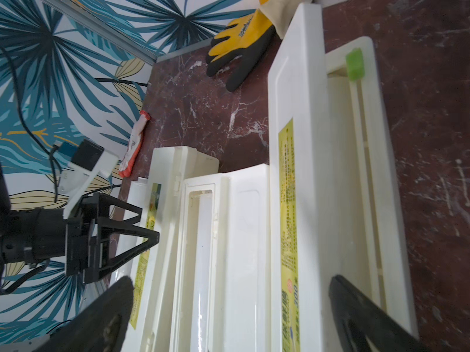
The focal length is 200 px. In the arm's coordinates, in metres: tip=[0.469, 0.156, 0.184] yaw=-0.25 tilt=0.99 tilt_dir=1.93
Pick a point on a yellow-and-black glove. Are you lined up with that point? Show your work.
Yellow-and-black glove: at (239, 40)
Going straight down, the gripper lands at: (286, 271)
Gap right in the picture ≈ -0.097 m
Gap up in the picture ≈ 0.330 m
Picture right, in the arm's axes = (cos(yaw), sin(yaw)) = (cos(-0.25), sin(-0.25)) = (0.969, -0.247)
Picture up, in the arm's axes = (-sin(yaw), cos(yaw)) = (0.247, 0.969)
Move = gap right × picture right + gap up × picture up = -0.097 × (0.969, -0.247) + 0.330 × (0.247, 0.969) = (-0.012, 0.344) m
New position = tip + move = (0.469, 0.156) + (-0.012, 0.344) = (0.457, 0.500) m
Length of the move = √((-0.012)² + 0.344²) = 0.344 m
Lined up (within 0.02 m)? 0.344 ≥ 0.02, so no
